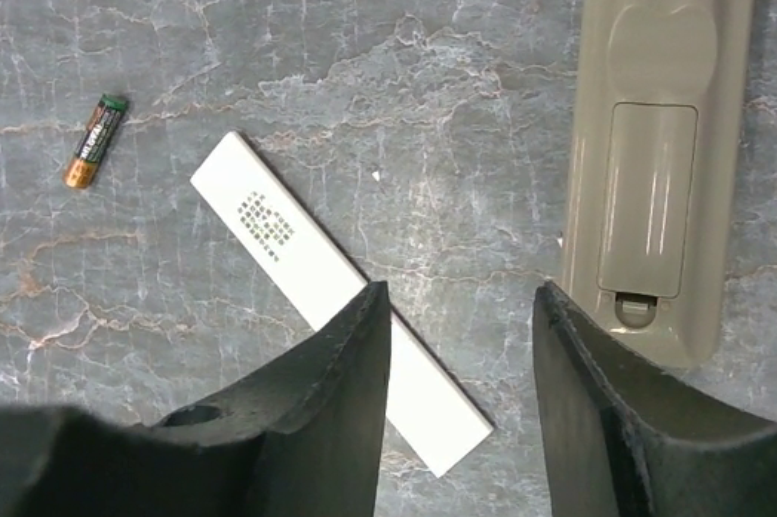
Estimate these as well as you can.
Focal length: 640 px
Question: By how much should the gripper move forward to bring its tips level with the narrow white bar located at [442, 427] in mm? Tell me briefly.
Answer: Roughly 6 millimeters.

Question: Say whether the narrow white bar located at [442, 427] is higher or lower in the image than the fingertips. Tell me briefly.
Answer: In the image, the narrow white bar located at [442, 427] appears lower than the fingertips.

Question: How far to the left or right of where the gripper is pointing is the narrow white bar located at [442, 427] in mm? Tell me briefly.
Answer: Roughly 8 millimeters left for the narrow white bar located at [442, 427].

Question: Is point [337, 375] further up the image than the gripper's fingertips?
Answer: No.

